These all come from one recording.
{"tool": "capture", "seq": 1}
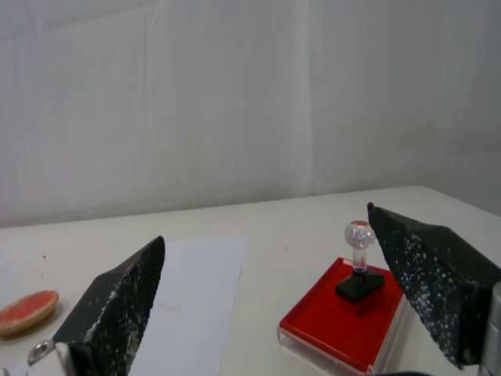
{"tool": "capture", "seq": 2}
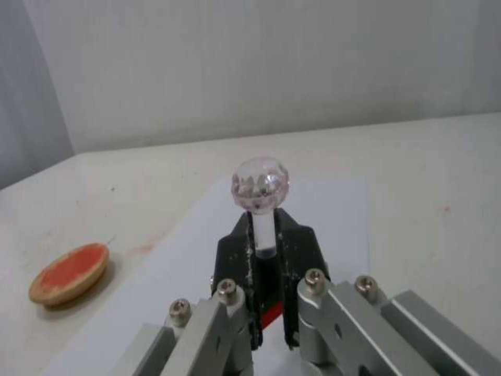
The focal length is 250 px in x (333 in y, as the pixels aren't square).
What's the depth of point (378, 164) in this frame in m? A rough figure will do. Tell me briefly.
0.33 m, roughly.
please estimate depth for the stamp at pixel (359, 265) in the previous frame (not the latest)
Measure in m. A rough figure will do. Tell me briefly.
Maybe 0.26 m.
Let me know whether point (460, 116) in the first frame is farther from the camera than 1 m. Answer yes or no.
No
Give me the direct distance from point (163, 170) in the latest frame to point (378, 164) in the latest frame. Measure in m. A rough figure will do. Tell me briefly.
That's roughly 0.34 m.
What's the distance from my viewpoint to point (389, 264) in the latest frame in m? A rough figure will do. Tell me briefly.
I'd estimate 0.20 m.
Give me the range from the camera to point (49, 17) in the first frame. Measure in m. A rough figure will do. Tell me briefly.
Roughly 0.62 m.
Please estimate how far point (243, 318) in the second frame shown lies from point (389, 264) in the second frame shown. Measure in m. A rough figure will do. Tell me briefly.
I get 0.16 m.
